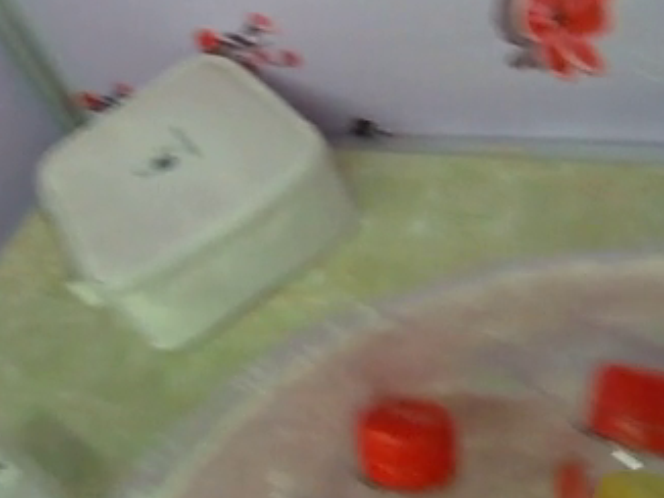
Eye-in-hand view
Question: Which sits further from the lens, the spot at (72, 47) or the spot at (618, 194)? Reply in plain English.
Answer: Of the spot at (618, 194) and the spot at (72, 47), the one sitting further away is the spot at (72, 47).

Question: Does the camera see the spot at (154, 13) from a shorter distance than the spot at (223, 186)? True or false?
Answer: false

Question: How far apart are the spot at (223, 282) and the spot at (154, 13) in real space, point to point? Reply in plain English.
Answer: Going straight from the spot at (223, 282) to the spot at (154, 13) covers 0.320 m.

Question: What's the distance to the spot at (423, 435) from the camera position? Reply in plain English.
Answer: The depth at the spot at (423, 435) is 0.244 m.

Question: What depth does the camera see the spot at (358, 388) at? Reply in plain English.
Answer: The spot at (358, 388) sits 0.246 m from the camera.

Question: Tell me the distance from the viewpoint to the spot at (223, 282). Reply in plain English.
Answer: The depth at the spot at (223, 282) is 0.643 m.

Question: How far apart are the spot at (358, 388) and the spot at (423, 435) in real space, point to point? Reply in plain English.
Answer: The spot at (358, 388) and the spot at (423, 435) are 0.023 m apart.

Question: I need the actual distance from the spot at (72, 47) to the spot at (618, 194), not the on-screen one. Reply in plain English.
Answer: distance from the spot at (72, 47) to the spot at (618, 194) is roughly 0.610 m

